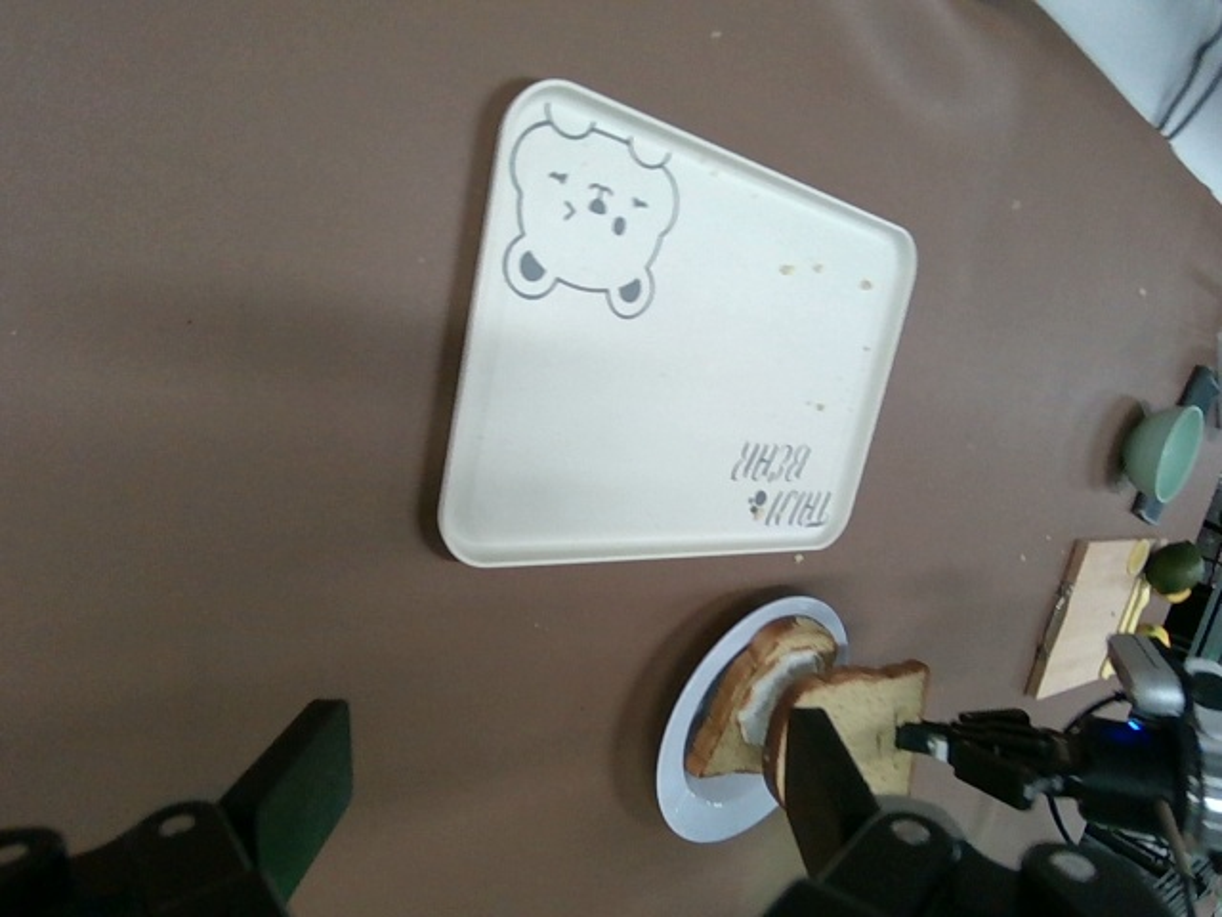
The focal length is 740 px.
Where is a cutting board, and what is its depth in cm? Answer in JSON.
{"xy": [1104, 593], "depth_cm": 107.4}
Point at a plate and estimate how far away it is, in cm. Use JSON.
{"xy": [684, 325], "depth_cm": 47.8}
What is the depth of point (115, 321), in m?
0.302
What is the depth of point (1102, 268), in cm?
81.7
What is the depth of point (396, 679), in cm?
42.7
